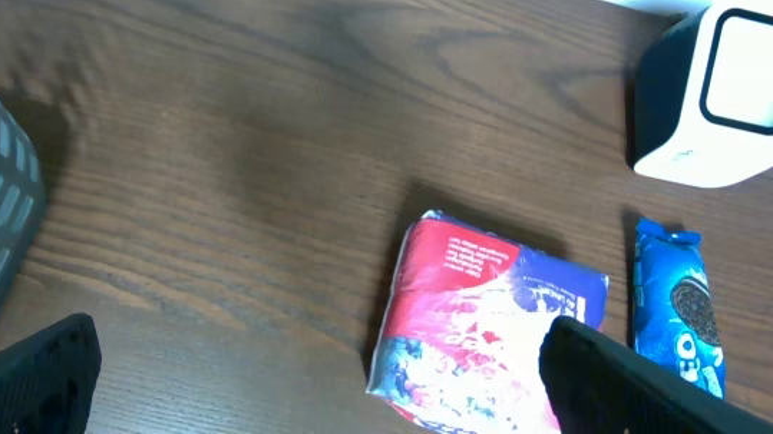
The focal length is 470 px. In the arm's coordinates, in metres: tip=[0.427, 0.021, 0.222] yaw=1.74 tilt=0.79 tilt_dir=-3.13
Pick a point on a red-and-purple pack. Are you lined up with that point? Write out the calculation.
Red-and-purple pack: pixel (484, 290)
Going straight down, the gripper lands at: (262, 334)
Offset right in the picture: about 0.129 m
Offset up in the picture: about 0.027 m
Picture right, in the arm's axes = (cos(yaw), sin(yaw)) = (cos(1.74), sin(1.74)) = (-0.168, 0.986)
Picture up, in the arm's axes = (-sin(yaw), cos(yaw)) = (-0.986, -0.168)
Move = offset right * picture right + offset up * picture up = 0.129 * (-0.168, 0.986) + 0.027 * (-0.986, -0.168) = (-0.048, 0.123) m
New position = tip + move = (0.427, 0.021) + (-0.048, 0.123) = (0.379, 0.144) m
Distance to move = sqrt((-0.048)^2 + 0.123^2) = 0.132 m
Lined up (within 0.02 m)? 0.132 >= 0.02, so no
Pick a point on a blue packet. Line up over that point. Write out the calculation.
Blue packet: pixel (679, 343)
Going straight down, the gripper lands at: (262, 334)
Offset right in the picture: about 0.287 m
Offset up in the picture: about -0.004 m
Picture right, in the arm's axes = (cos(yaw), sin(yaw)) = (cos(1.74), sin(1.74)) = (-0.168, 0.986)
Picture up, in the arm's axes = (-sin(yaw), cos(yaw)) = (-0.986, -0.168)
Move = offset right * picture right + offset up * picture up = 0.287 * (-0.168, 0.986) + (-0.004) * (-0.986, -0.168) = (-0.044, 0.284) m
New position = tip + move = (0.427, 0.021) + (-0.044, 0.284) = (0.383, 0.305) m
Distance to move = sqrt((-0.044)^2 + 0.284^2) = 0.287 m
Lined up before moving (within 0.02 m)? 0.287 >= 0.02, so no
